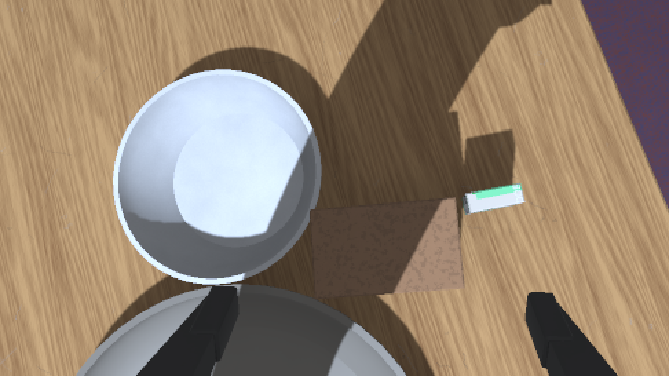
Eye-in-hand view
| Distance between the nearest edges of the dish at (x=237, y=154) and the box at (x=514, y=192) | 9 cm |
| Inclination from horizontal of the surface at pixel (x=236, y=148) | 0 degrees |
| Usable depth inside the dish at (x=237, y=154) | 4 cm |
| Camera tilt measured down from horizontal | 79 degrees |
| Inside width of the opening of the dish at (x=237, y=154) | 13 cm |
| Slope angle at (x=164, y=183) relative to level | 59 degrees |
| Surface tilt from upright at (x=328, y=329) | 57 degrees |
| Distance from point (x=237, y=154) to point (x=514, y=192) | 19 cm |
